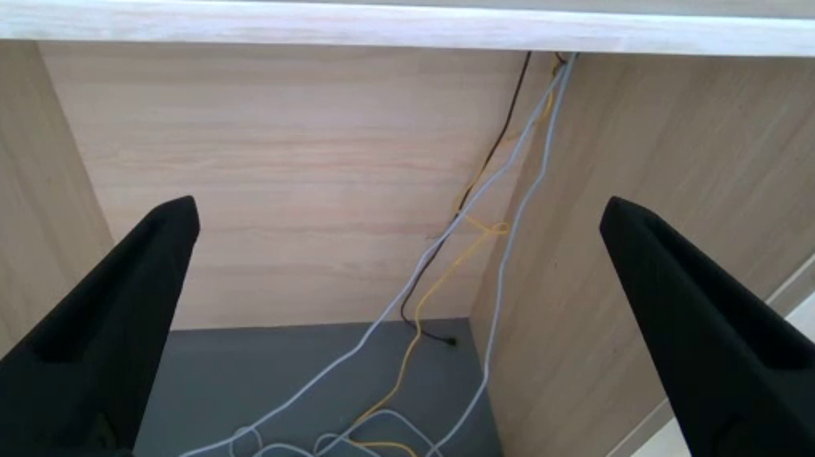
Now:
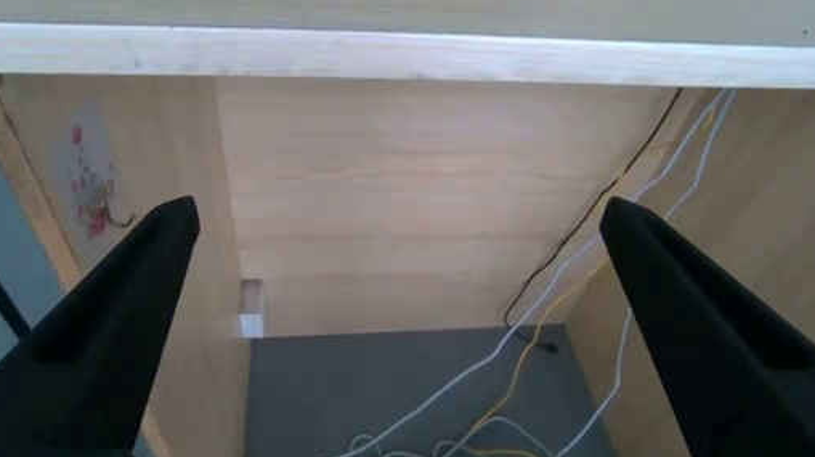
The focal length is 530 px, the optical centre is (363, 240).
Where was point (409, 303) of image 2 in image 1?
[303, 295]
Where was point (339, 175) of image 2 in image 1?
[196, 164]
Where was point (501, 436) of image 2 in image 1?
[383, 429]
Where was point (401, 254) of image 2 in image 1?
[281, 244]
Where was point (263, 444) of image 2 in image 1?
[146, 430]
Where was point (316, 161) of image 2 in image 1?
[170, 149]
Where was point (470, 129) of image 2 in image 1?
[318, 117]
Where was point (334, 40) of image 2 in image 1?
out of view
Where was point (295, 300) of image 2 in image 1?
[186, 290]
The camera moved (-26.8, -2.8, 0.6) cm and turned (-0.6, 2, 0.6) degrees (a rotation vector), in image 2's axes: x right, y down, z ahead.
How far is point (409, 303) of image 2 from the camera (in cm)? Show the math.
Match in image 1: (303, 295)
Lens distortion: small
Without the rotation = (303, 295) rotated by (0.6, -2, -0.6) degrees = (285, 290)
Disparity in x = 285 - 409 = -124 px
Pixels from centre = 285 - 363 = -78 px
Depth = (focal length * move right - pixels from centre * move ahead) / disparity = (530 * (-26.8) - (-78) * 0.6) / (-124) = (-14204 - (-46.8)) / (-124) = -14157.2 / (-124) = 114.2 cm
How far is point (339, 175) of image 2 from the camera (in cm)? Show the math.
Match in image 1: (196, 164)
Lens distortion: small
Without the rotation = (196, 164) rotated by (0.6, -2, -0.6) degrees = (174, 159)
Disparity in x = 174 - 339 = -165 px
Pixels from centre = 174 - 363 = -189 px
Depth = (focal length * move right - pixels from centre * move ahead) / disparity = (530 * (-26.8) - (-189) * 0.6) / (-165) = (-14204 - (-113.4)) / (-165) = -14090.6 / (-165) = 85.4 cm
